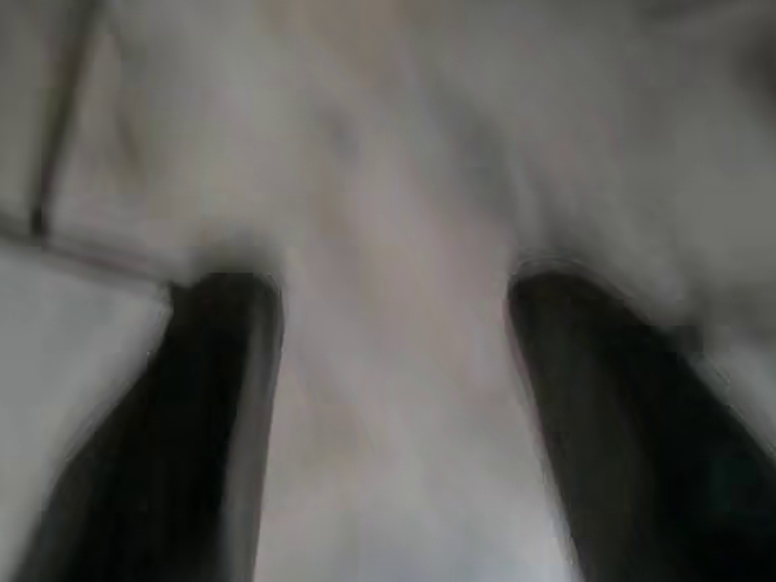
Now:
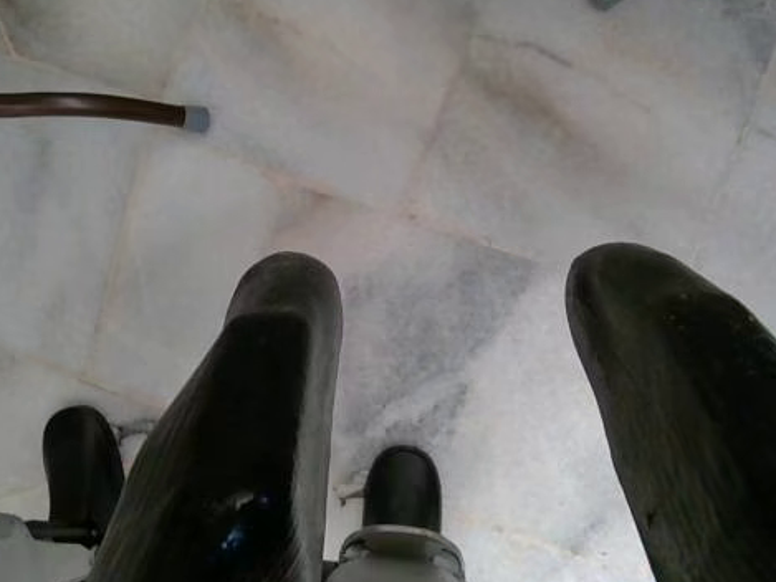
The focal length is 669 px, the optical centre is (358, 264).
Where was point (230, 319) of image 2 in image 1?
on the gripper
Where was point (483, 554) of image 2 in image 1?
out of view
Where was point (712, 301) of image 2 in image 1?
on the gripper
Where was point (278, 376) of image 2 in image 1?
on the gripper
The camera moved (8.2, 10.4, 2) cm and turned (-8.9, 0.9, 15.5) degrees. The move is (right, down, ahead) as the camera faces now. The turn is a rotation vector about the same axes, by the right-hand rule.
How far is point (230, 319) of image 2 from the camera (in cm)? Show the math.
Match in image 1: it moves with the camera, so can't triangulate
Depth by eye ≈ 8.0 cm
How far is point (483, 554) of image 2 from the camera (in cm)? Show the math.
Match in image 1: out of view, so can't triangulate
Depth by eye ≈ 61.8 cm
